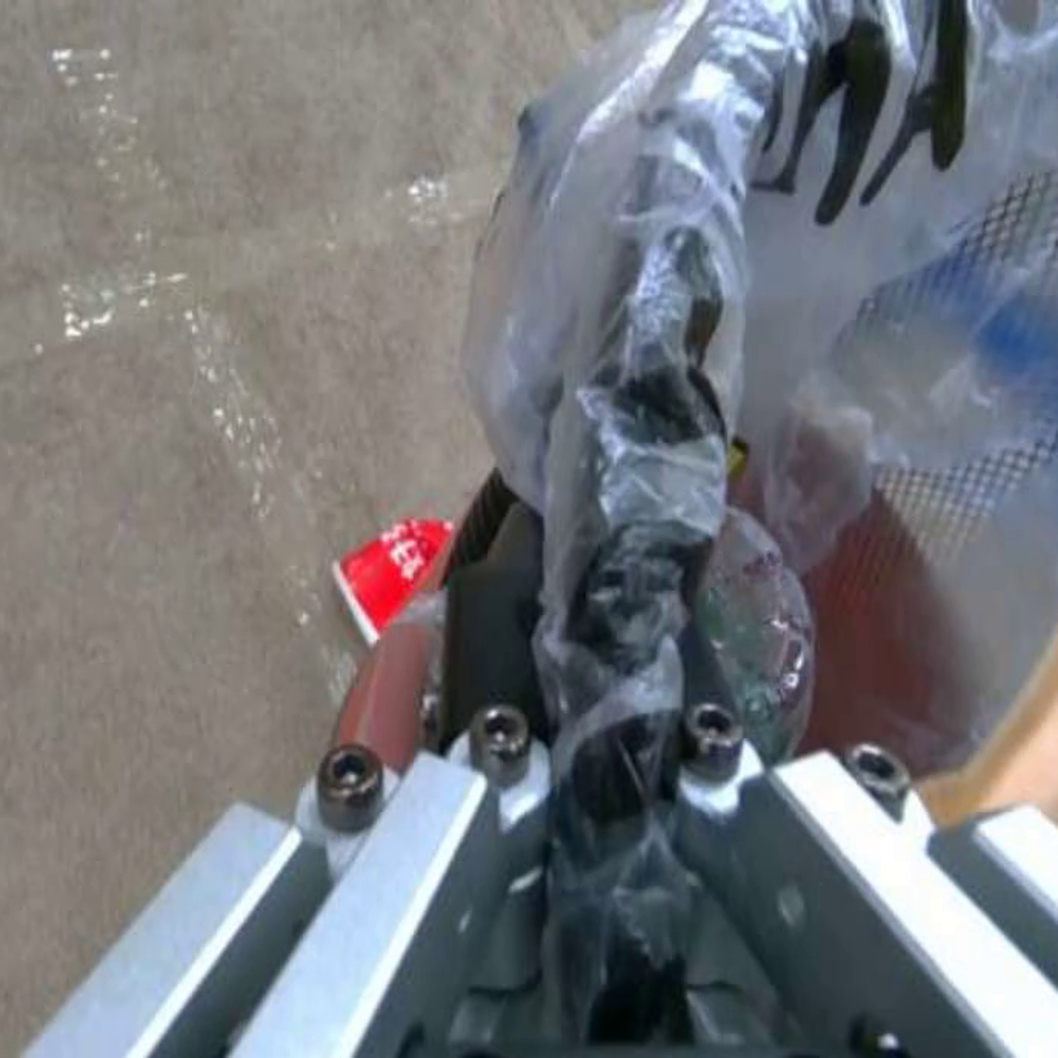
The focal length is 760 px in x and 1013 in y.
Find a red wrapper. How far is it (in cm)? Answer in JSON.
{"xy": [394, 560], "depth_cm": 54.4}
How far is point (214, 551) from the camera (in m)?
0.521
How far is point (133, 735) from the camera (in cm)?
46.3
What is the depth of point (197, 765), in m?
0.471
